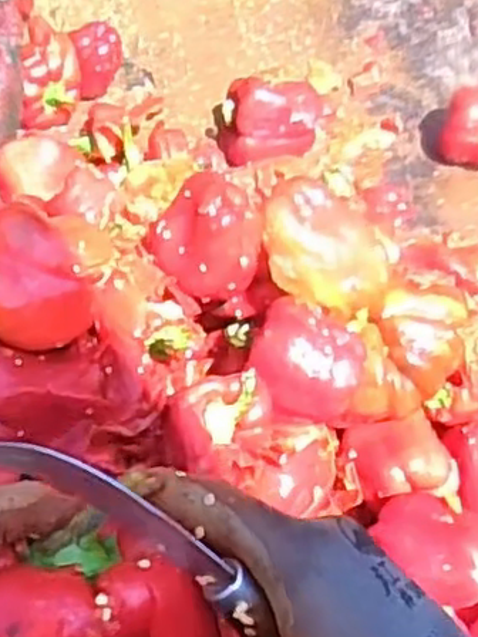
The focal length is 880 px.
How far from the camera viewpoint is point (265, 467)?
614mm

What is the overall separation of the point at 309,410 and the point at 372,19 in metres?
0.784

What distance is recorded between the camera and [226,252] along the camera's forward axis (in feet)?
2.054

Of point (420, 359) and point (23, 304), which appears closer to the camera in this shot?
point (23, 304)

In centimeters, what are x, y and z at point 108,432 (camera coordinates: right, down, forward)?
(-8.9, 7.8, 59.5)

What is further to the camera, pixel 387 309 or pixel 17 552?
pixel 387 309

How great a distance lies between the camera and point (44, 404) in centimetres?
55.5

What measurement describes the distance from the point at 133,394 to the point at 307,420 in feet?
0.423

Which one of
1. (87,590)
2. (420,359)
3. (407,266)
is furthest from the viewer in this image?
(407,266)

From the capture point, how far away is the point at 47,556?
0.286m

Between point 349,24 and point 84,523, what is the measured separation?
3.516ft

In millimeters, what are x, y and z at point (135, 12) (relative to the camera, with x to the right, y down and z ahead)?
(-140, -402, 1228)

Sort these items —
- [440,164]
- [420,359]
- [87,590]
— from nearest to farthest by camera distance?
1. [87,590]
2. [420,359]
3. [440,164]

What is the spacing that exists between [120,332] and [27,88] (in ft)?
1.717

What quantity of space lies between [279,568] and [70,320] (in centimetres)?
34.9

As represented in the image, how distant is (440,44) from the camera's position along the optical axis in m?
1.235

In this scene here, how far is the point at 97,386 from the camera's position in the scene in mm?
587

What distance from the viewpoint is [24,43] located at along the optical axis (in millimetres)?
1054

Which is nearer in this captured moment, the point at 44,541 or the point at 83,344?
the point at 44,541

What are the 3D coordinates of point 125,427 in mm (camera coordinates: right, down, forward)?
(-77, 74, 592)

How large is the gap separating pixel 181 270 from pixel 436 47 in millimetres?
731

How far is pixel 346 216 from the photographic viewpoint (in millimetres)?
694

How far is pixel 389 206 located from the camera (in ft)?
3.429
